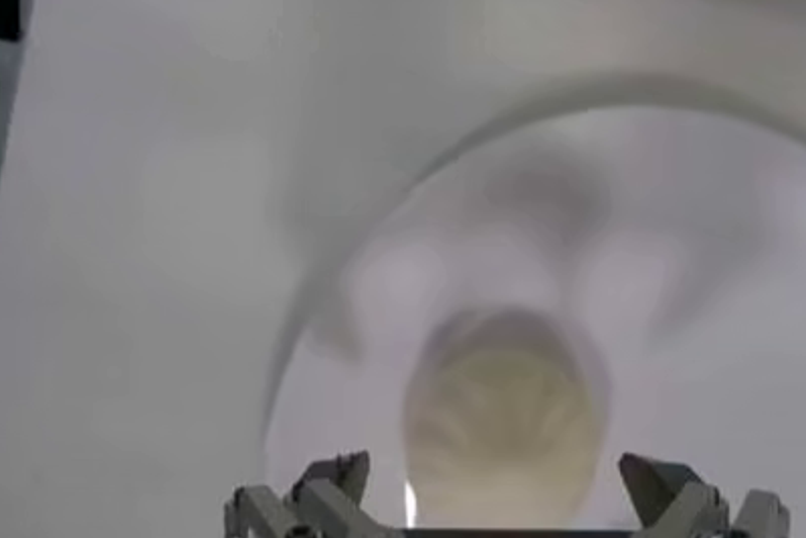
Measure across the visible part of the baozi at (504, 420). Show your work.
Real span ≈ 8.7 cm
Endpoints: (405, 420), (602, 420)
Span in pixels = 602 - 405 = 197 px
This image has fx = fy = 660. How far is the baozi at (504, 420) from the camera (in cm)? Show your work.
Distance from the camera = focal length * real span / span in pixels = 660 * 8.7 / 197 = 29.1 cm
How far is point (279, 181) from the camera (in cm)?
28.2
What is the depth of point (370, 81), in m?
0.28
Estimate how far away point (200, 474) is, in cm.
27.8
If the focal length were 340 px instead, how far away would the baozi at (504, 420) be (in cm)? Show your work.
Distance from the camera = focal length * real span / span in pixels = 340 * 8.7 / 197 = 15.0 cm
